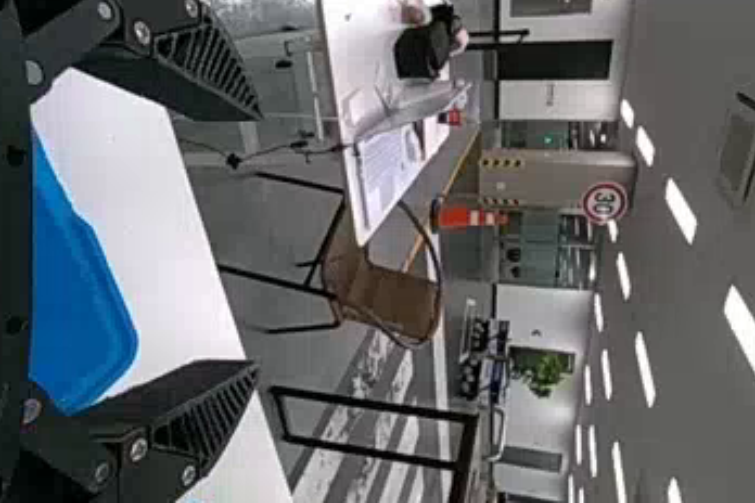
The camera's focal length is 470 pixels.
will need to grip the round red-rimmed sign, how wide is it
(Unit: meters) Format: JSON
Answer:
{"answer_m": 0.43}
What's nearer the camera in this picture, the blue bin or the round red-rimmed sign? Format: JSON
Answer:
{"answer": "blue bin"}
